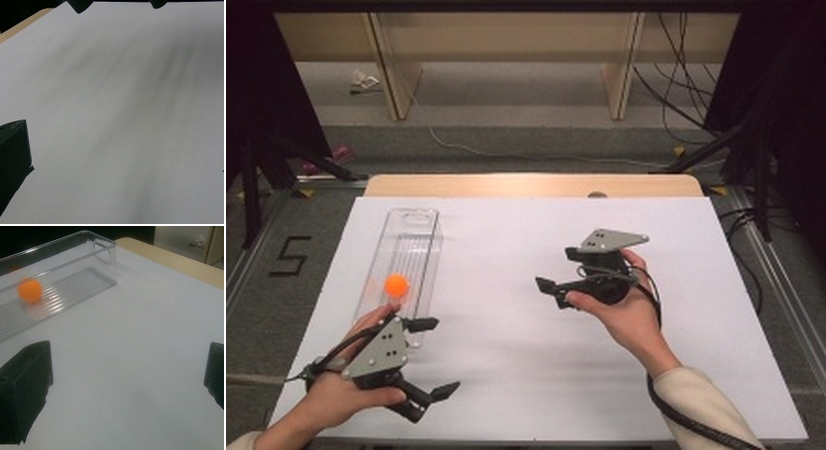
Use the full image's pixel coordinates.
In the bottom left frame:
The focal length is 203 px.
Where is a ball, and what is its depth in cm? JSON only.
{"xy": [28, 289], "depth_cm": 27.9}
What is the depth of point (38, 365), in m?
0.080
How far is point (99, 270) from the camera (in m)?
0.334
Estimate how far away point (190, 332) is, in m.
0.280
